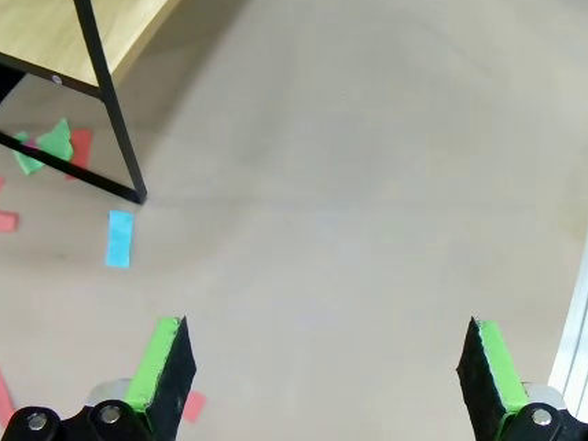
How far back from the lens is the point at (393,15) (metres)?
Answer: 0.550 metres.
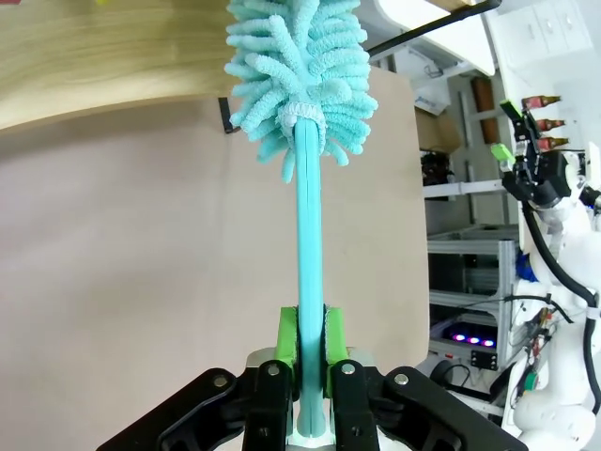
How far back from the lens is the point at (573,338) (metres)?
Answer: 0.511 metres.
